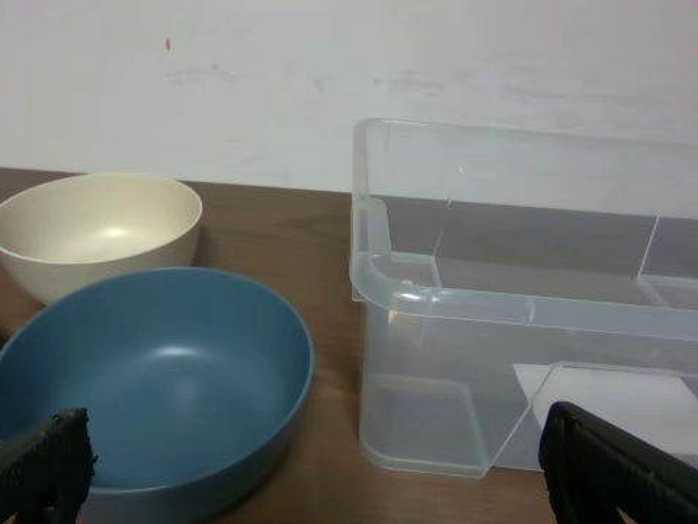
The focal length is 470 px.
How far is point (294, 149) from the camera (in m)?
0.571
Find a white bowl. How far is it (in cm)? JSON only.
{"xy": [89, 227], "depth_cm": 45.6}
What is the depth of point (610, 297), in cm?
42.1
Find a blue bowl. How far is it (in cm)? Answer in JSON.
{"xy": [173, 348], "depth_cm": 33.7}
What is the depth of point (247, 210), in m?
0.543
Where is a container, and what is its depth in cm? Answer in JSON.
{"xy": [560, 261], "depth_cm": 44.3}
